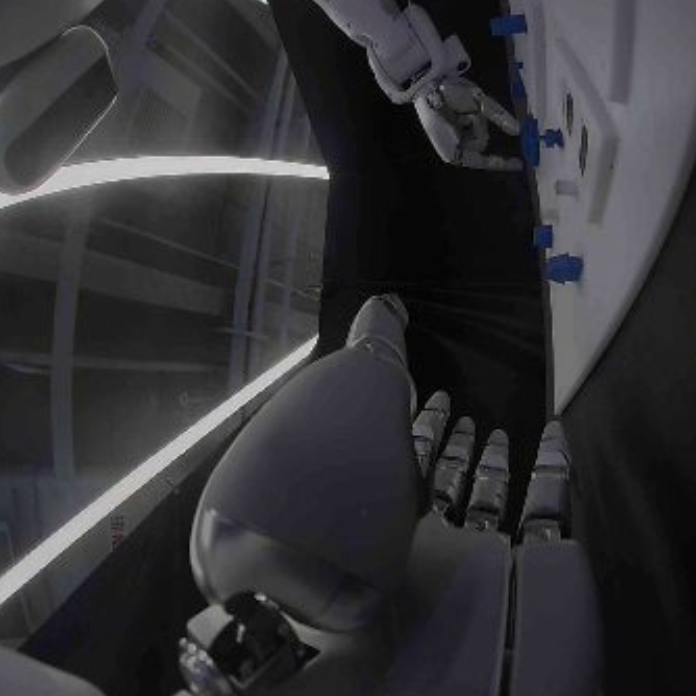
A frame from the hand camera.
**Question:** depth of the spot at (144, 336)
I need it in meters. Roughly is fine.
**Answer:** 1.61 m

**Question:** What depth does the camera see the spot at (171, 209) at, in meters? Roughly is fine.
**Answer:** 1.72 m

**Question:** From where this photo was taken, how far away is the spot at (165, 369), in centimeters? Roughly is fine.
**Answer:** 174 cm

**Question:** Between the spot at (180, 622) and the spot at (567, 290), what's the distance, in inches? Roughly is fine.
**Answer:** 35 in

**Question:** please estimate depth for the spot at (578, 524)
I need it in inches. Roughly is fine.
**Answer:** 5 in

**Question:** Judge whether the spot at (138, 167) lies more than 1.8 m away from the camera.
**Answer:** nope

